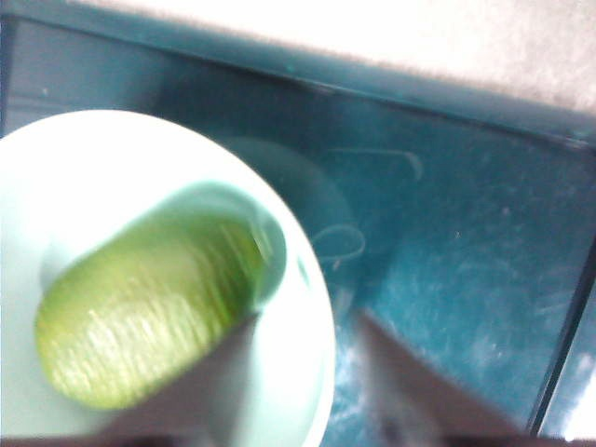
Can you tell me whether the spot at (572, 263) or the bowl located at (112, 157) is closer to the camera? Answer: the bowl located at (112, 157)
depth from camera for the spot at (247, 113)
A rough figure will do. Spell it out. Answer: one hundred fifty-six millimetres
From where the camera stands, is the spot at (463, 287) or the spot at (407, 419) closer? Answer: the spot at (407, 419)
